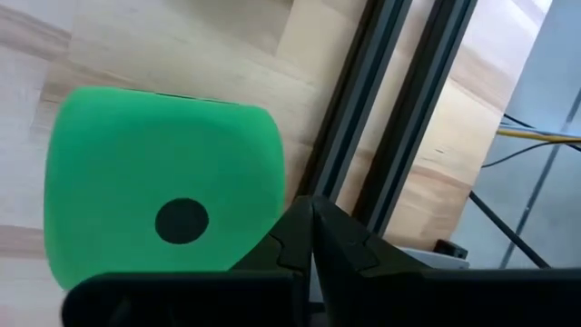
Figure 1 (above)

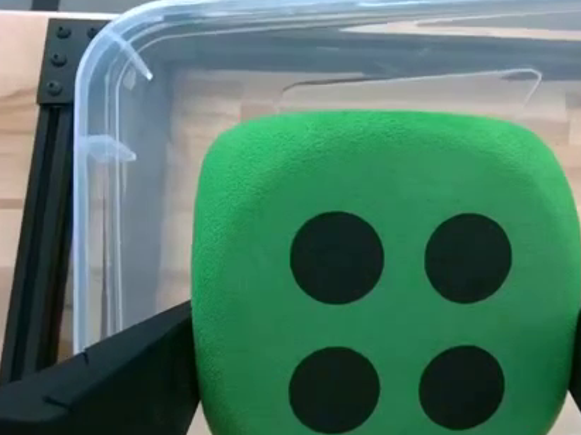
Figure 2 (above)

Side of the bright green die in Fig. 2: right.
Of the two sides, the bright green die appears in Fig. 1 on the left.
